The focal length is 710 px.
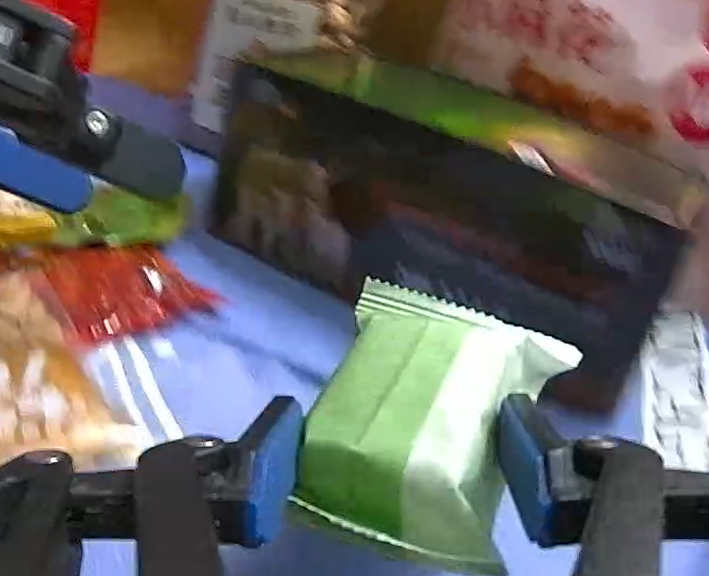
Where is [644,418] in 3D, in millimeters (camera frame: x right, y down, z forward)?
(114, 53, 261)

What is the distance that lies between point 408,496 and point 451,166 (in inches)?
6.00

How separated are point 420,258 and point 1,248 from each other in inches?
6.31

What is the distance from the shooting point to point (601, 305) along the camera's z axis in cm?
23.9

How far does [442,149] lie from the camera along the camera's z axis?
0.251 metres

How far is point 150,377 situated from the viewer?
21.6 cm

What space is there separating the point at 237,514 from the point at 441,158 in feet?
0.599

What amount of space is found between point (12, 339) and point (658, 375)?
0.259m

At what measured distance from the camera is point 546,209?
239 mm

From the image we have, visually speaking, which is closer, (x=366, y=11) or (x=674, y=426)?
(x=674, y=426)

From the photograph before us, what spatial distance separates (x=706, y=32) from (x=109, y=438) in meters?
0.331

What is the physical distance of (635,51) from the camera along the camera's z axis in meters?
0.324

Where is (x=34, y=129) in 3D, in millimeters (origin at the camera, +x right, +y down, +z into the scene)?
(-74, -35, 149)

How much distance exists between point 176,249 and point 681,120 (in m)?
0.250

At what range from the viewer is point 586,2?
0.329m

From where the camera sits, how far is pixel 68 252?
252 mm

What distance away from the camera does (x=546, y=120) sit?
0.338 m

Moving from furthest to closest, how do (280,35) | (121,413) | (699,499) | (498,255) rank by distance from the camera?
(280,35) > (498,255) > (121,413) > (699,499)

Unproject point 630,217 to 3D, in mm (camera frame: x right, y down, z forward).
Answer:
(93, -23, 225)

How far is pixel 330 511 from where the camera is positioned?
0.436 feet

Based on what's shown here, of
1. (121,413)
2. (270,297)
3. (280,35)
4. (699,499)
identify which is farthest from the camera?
(280,35)

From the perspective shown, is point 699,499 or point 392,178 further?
point 392,178
